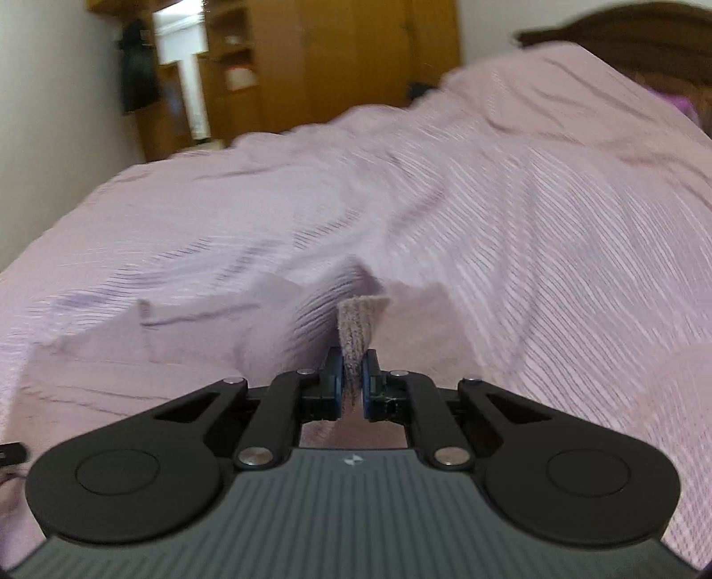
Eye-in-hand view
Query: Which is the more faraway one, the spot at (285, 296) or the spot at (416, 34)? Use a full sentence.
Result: Between the spot at (285, 296) and the spot at (416, 34), the object deeper in the scene is the spot at (416, 34).
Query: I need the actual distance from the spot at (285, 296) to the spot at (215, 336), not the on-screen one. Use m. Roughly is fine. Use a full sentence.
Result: A string stretched from the spot at (285, 296) to the spot at (215, 336) would measure 0.08 m.
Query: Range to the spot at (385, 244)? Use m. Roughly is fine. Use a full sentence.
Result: The camera is separated from the spot at (385, 244) by 0.38 m.
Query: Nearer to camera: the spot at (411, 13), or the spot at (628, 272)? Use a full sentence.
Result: In the comparison between the spot at (411, 13) and the spot at (628, 272), the closer to the camera is the spot at (628, 272).
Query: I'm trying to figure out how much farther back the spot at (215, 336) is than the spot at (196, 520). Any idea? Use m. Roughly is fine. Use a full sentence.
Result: Taking the spot at (196, 520) as the reference, the spot at (215, 336) is farther away by 0.25 m.
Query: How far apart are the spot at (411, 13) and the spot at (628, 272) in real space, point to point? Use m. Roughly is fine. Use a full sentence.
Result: The 3D distance between the spot at (411, 13) and the spot at (628, 272) comes to 2.83 m.
